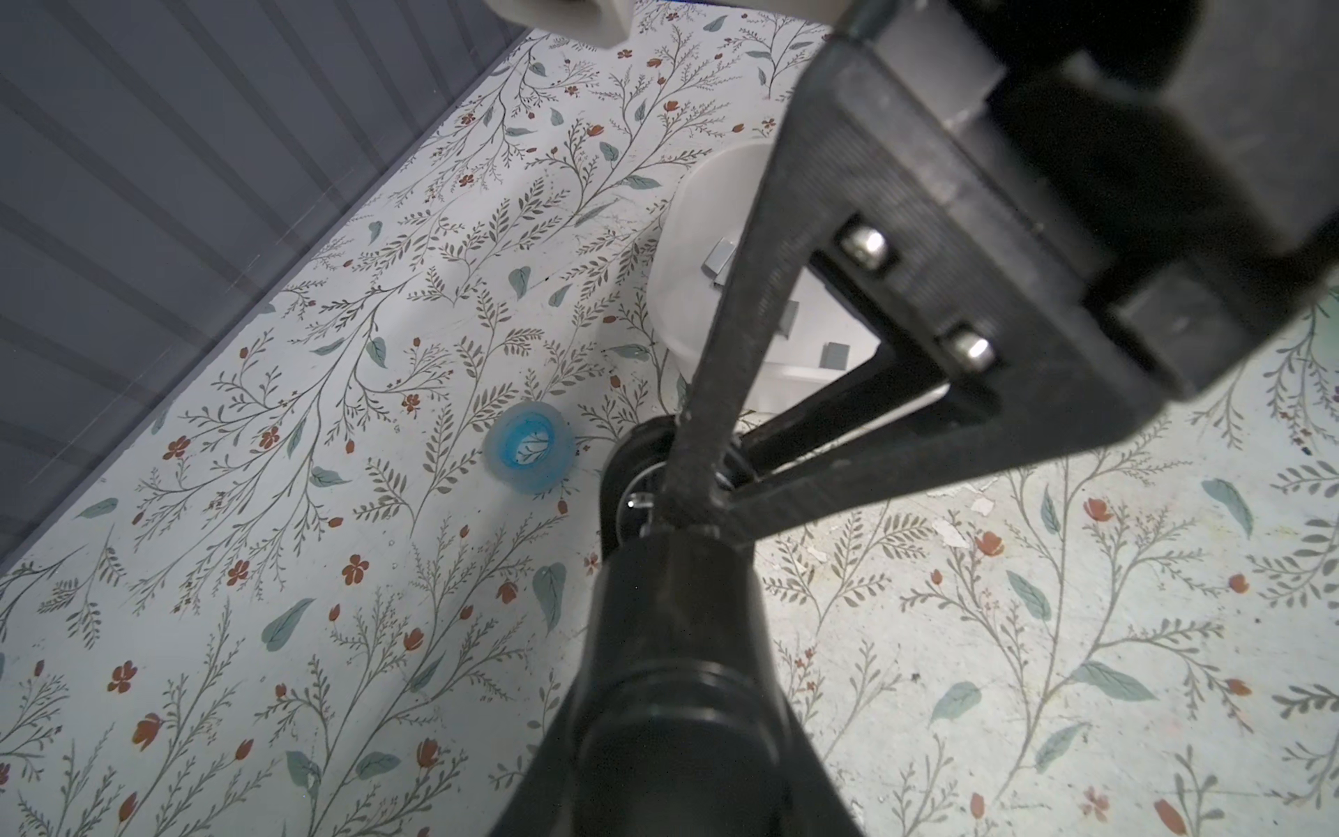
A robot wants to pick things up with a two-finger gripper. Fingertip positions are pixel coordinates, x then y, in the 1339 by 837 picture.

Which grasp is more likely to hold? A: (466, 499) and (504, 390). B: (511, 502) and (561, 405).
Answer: B

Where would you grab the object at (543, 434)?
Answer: [[489, 495], [577, 409]]

